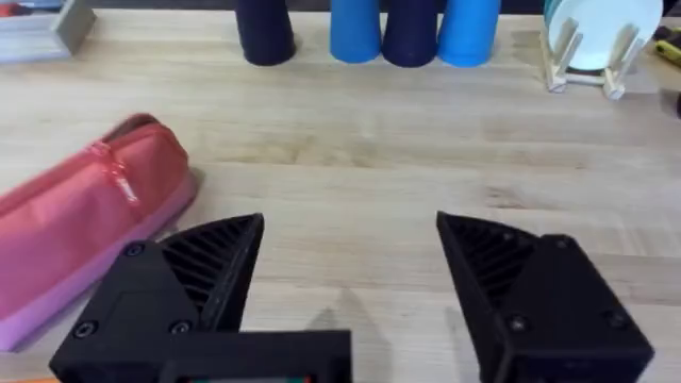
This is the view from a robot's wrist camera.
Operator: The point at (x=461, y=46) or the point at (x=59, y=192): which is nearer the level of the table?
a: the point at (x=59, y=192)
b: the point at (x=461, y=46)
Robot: b
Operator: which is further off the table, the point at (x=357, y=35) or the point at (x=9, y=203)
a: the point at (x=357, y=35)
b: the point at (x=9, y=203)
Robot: b
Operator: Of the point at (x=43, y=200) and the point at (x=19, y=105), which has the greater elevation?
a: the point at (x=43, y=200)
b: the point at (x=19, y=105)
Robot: a
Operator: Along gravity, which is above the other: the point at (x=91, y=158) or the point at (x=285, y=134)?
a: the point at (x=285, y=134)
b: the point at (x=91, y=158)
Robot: b
